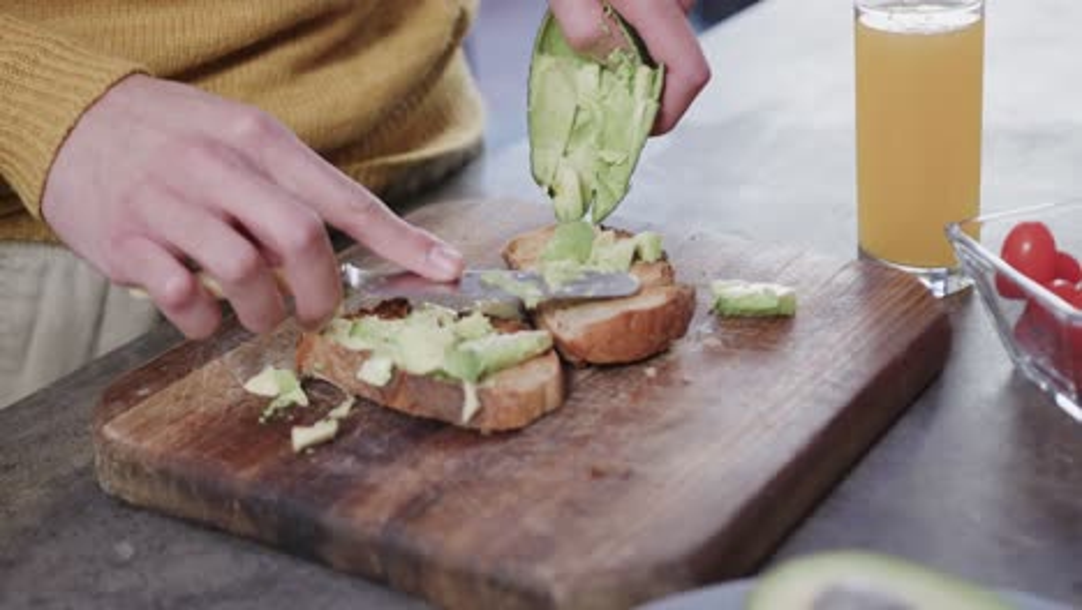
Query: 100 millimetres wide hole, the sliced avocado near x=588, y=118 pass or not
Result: Yes.
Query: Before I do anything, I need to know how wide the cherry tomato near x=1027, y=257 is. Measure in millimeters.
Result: 22 millimetres.
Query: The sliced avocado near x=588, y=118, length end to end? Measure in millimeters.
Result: 91 millimetres.
